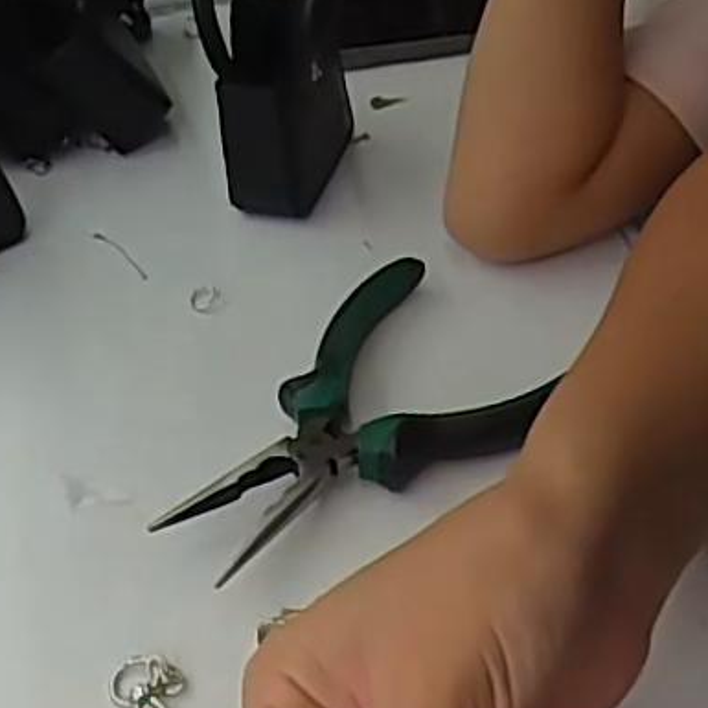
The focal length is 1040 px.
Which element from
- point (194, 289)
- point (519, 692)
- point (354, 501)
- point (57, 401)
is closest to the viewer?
point (519, 692)

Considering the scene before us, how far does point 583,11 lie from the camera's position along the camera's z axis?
39.8cm

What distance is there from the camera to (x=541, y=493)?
9.08 inches

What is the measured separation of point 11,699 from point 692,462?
205 mm

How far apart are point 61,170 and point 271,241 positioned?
0.391 ft

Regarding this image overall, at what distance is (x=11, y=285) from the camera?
44.1 centimetres

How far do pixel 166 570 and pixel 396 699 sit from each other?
0.144 metres

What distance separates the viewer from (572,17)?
0.400 metres

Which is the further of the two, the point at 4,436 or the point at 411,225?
the point at 411,225

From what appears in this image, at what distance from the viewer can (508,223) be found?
1.402 ft

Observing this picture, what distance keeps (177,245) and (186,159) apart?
0.217ft

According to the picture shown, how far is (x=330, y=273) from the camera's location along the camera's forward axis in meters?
0.431

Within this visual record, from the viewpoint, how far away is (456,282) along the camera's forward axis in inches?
16.67

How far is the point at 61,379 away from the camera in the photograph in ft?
1.302

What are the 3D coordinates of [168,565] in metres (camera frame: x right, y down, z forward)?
(-0.060, 0.069, 0.331)

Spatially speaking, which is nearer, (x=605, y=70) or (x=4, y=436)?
(x=4, y=436)

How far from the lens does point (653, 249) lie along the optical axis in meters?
0.341

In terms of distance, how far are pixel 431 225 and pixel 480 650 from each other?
260mm

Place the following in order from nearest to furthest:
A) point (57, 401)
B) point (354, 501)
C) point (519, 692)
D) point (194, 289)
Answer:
point (519, 692)
point (354, 501)
point (57, 401)
point (194, 289)

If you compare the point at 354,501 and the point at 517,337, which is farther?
the point at 517,337

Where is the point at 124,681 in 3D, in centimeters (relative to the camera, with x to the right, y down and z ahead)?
(-6.8, 9.7, 29.8)

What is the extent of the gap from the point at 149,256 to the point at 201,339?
0.056 m

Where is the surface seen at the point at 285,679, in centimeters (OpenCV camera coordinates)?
(-1.5, 7.1, 22.2)
